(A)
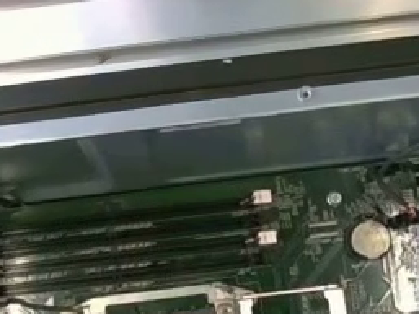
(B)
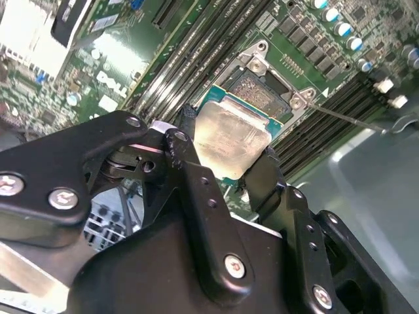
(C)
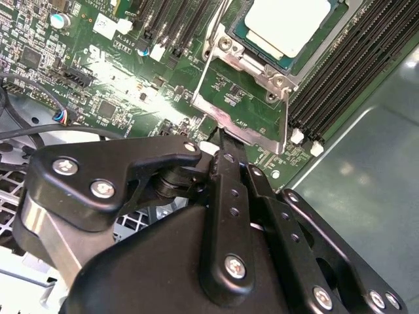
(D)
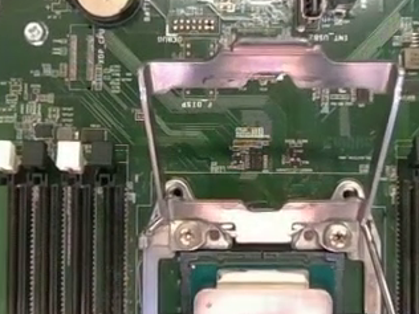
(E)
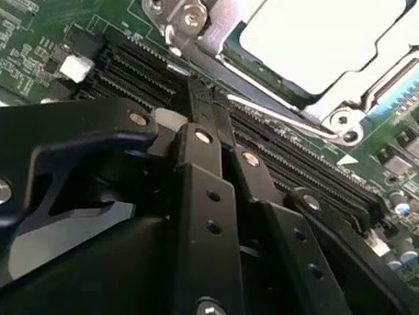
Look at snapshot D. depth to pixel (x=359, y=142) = 16.8 cm
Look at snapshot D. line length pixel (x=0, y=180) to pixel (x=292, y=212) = 8.9 cm
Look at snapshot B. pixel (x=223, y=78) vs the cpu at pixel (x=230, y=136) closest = The cpu at pixel (x=230, y=136)
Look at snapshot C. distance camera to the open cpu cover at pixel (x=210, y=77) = 18.6 cm
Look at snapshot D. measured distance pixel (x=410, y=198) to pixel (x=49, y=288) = 11.8 cm
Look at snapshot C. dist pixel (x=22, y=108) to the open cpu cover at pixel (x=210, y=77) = 15.3 cm
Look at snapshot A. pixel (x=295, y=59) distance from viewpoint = 20.1 cm
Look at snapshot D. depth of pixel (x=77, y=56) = 17.3 cm
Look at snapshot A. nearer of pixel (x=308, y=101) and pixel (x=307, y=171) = Pixel (x=308, y=101)
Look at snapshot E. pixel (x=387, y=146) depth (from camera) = 18.5 cm
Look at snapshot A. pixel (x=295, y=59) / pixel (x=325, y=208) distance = 15.6 cm
